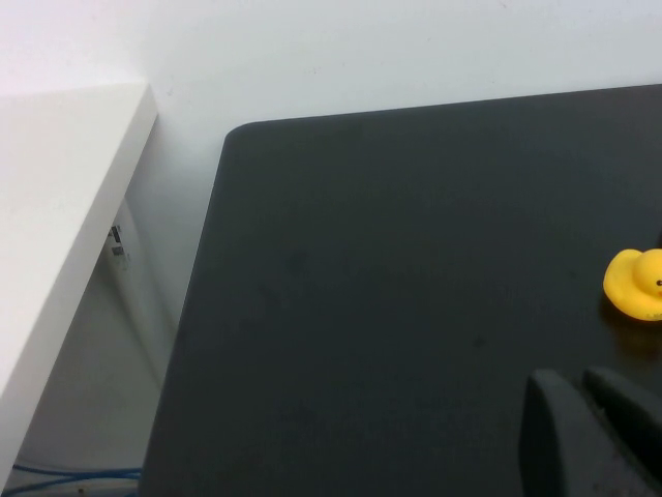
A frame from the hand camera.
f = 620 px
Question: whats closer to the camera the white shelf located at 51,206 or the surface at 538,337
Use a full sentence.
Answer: Looking at the white shelf located at 51,206 and the surface at 538,337, the camera sits closer to the surface at 538,337.

